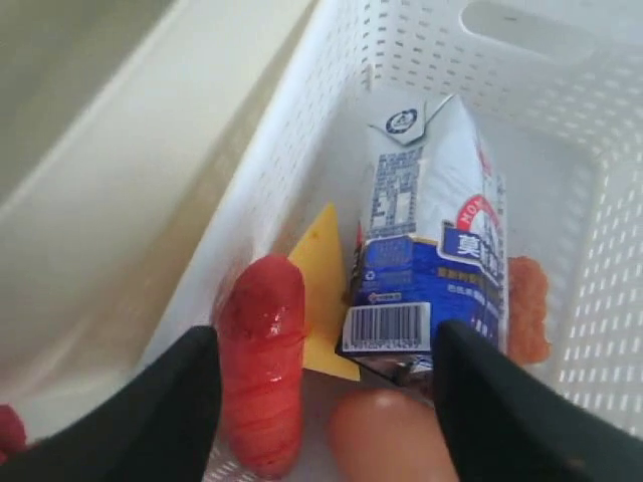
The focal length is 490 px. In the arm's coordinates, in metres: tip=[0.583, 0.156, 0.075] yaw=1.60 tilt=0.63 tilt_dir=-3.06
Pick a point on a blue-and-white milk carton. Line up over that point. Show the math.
Blue-and-white milk carton: at (432, 231)
Spot straight below the gripper: (325, 360)
Offset right in the picture ≈ 0.035 m
Offset up in the picture ≈ 0.042 m
Picture right, in the arm's axes = (cos(yaw), sin(yaw)) = (cos(1.60), sin(1.60)) = (-0.029, 1.000)
Picture up, in the arm's axes = (-sin(yaw), cos(yaw)) = (-1.000, -0.029)
Move = offset right × picture right + offset up × picture up = 0.035 × (-0.029, 1.000) + 0.042 × (-1.000, -0.029) = (-0.043, 0.034) m
New position = tip + move = (0.583, 0.156) + (-0.043, 0.034) = (0.540, 0.190) m
Length of the move = √((-0.043)² + 0.034²) = 0.055 m
Lined up before the move (within 0.02 m)? 0.055 ≥ 0.02, so no
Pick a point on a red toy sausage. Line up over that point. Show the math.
Red toy sausage: at (263, 363)
Spot straight below the gripper: (325, 360)
Offset right in the picture ≈ -0.020 m
Offset up in the picture ≈ -0.001 m
Picture right, in the arm's axes = (cos(yaw), sin(yaw)) = (cos(1.60), sin(1.60)) = (-0.029, 1.000)
Picture up, in the arm's axes = (-sin(yaw), cos(yaw)) = (-1.000, -0.029)
Move = offset right × picture right + offset up × picture up = -0.020 × (-0.029, 1.000) + (-0.001) × (-1.000, -0.029) = (0.002, -0.020) m
New position = tip + move = (0.583, 0.156) + (0.002, -0.020) = (0.585, 0.136) m
Length of the move = √(0.002² + (-0.020)²) = 0.02010 m
Lined up before the move (within 0.02 m)? 0.02010 ≥ 0.02, so no
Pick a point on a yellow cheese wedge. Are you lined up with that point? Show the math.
Yellow cheese wedge: at (327, 291)
Spot straight below the gripper: (325, 360)
Offset right in the picture ≈ 0.000 m
Offset up in the picture ≈ 0.025 m
Picture right, in the arm's axes = (cos(yaw), sin(yaw)) = (cos(1.60), sin(1.60)) = (-0.029, 1.000)
Picture up, in the arm's axes = (-sin(yaw), cos(yaw)) = (-1.000, -0.029)
Move = offset right × picture right + offset up × picture up = 0.000 × (-0.029, 1.000) + 0.025 × (-1.000, -0.029) = (-0.025, -0.001) m
New position = tip + move = (0.583, 0.156) + (-0.025, -0.001) = (0.558, 0.155) m
Length of the move = √((-0.025)² + (-0.001)²) = 0.025 m
Lined up (within 0.02 m)? 0.025 ≥ 0.02, so no
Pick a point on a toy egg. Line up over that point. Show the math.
Toy egg: at (387, 437)
Spot straight below the gripper: (325, 360)
Offset right in the picture ≈ 0.021 m
Offset up in the picture ≈ -0.026 m
Picture right, in the arm's axes = (cos(yaw), sin(yaw)) = (cos(1.60), sin(1.60)) = (-0.029, 1.000)
Picture up, in the arm's axes = (-sin(yaw), cos(yaw)) = (-1.000, -0.029)
Move = offset right × picture right + offset up × picture up = 0.021 × (-0.029, 1.000) + (-0.026) × (-1.000, -0.029) = (0.025, 0.022) m
New position = tip + move = (0.583, 0.156) + (0.025, 0.022) = (0.608, 0.178) m
Length of the move = √(0.025² + 0.022²) = 0.033 m
Lined up before the move (within 0.02 m)? 0.033 ≥ 0.02, so no
